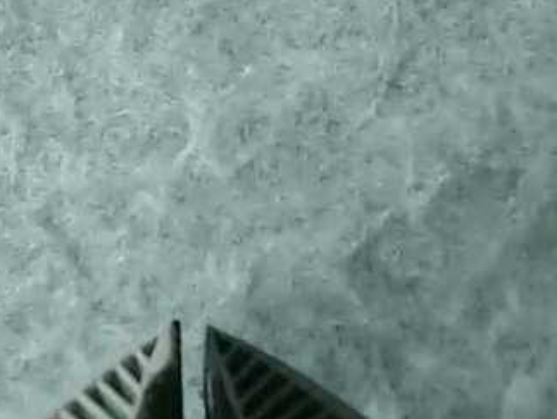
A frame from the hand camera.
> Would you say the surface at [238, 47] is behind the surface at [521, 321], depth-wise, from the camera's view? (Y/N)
Y.
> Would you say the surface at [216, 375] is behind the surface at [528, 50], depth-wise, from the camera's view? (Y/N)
N.
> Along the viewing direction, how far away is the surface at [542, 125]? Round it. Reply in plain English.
7 in, roughly.
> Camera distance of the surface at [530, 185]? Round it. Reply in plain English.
7 in from the camera.
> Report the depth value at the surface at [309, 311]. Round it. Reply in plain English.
Roughly 6 in from the viewpoint.
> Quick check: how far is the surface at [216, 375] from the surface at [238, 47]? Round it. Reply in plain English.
It comes to 4 in.
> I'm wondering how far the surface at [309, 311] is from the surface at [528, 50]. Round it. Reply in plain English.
They're about 3 in apart.
